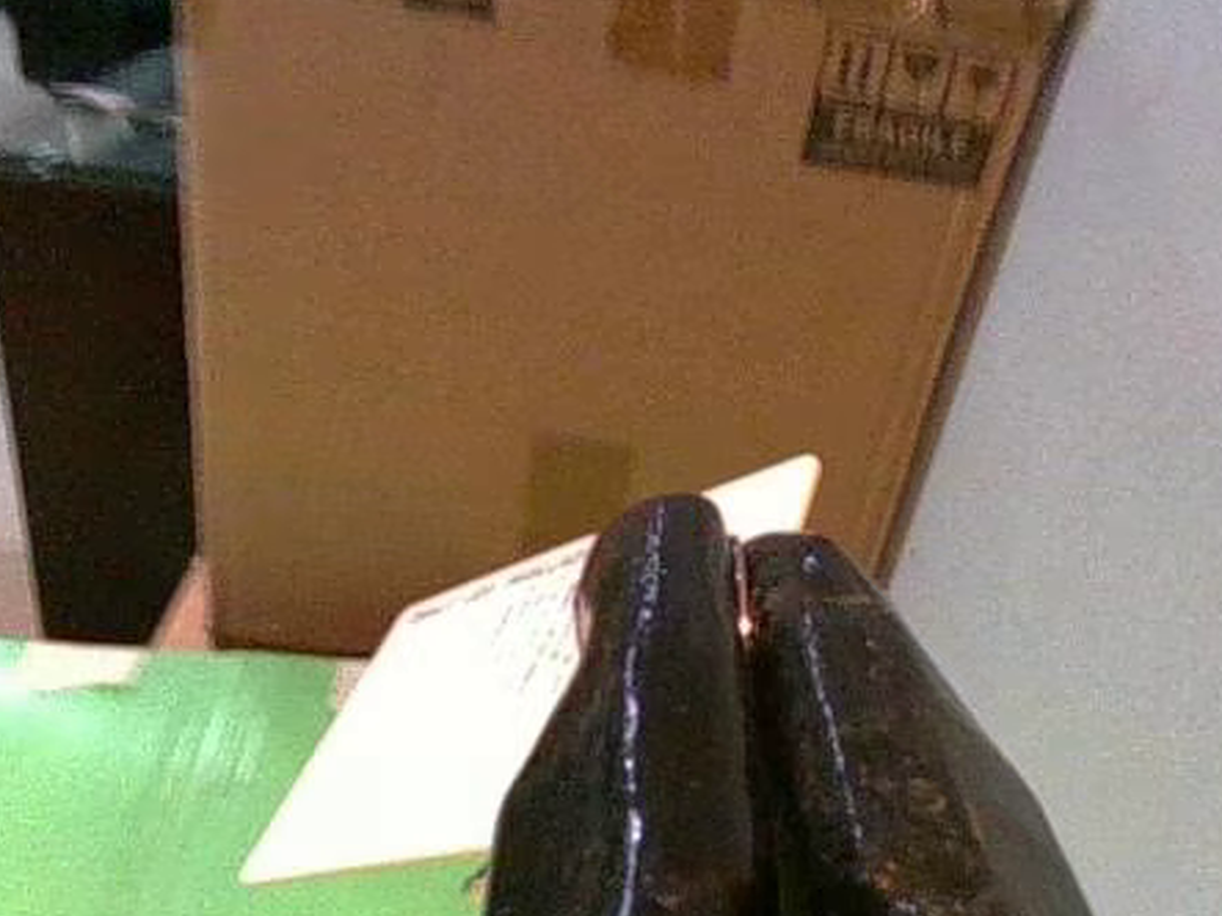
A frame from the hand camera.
Q: Quick check: how far is the white card at <409, 776> from the large brown cardboard box at <594, 177>, in cm? Return JSON.
A: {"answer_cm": 32.5}
Q: What is the depth value of the dark printed label at <906, 108>, in cm? Return JSON.
A: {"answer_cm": 42.9}
Q: Along whichever side is longest, how long is the dark printed label at <906, 108>, in cm? Return JSON.
A: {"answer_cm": 7.3}
Q: What is the depth value of the white card at <409, 776>, in cm? Return JSON.
A: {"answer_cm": 14.9}
Q: What is the distance between the camera and the large brown cardboard box at <594, 177>, in cm? Return JSON.
A: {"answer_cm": 42.9}
